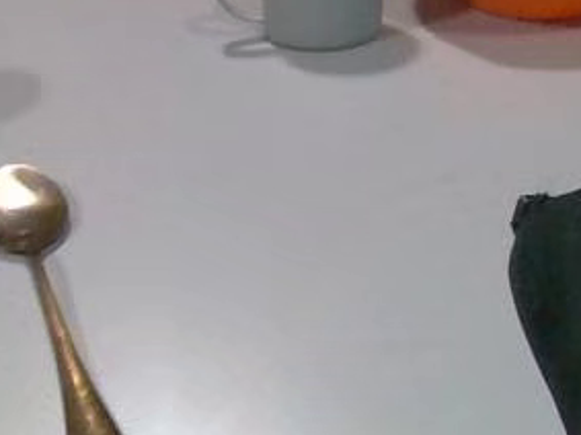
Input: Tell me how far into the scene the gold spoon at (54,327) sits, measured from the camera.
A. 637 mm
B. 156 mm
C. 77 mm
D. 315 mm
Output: D
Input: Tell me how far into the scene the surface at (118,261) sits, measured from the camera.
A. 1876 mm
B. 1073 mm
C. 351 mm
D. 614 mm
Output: C
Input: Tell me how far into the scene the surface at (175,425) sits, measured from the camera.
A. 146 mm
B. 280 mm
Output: B
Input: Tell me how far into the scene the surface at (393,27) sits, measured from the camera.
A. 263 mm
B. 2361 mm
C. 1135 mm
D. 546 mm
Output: D
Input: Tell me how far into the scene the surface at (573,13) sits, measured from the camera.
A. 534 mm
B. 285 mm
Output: A
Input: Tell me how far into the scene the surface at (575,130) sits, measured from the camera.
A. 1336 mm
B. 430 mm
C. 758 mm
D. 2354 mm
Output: B
